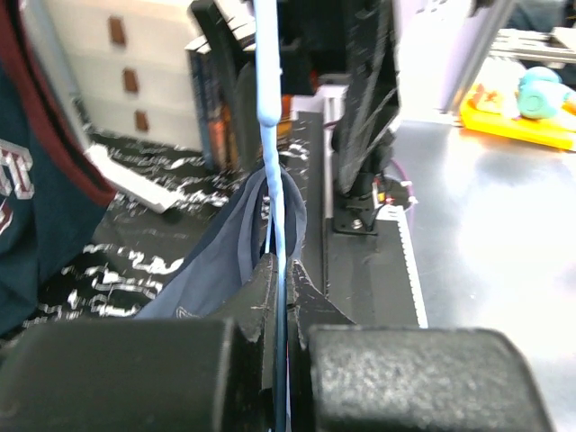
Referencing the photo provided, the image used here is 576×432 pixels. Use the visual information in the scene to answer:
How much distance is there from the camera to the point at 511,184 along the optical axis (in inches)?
25.73

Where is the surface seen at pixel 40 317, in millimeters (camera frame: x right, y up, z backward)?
(-297, -117, -413)

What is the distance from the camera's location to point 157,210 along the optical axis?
1.780 feet

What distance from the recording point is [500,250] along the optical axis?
54.1 cm

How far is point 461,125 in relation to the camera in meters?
0.780

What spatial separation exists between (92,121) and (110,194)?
1.258 feet

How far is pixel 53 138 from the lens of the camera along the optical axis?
1.082 feet

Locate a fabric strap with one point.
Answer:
(238, 229)

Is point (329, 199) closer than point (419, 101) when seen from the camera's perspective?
Yes

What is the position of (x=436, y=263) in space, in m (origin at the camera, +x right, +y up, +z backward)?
(0.216, -0.065, -0.515)

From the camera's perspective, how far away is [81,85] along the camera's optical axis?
60.9 centimetres

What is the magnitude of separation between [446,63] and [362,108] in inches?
25.58

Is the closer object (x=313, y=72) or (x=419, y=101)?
(x=313, y=72)

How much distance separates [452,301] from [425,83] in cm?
51.9

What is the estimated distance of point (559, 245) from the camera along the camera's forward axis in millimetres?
558

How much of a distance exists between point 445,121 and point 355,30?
2.229 ft

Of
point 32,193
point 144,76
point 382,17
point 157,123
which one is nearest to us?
point 382,17

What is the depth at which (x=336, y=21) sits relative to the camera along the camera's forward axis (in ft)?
0.698
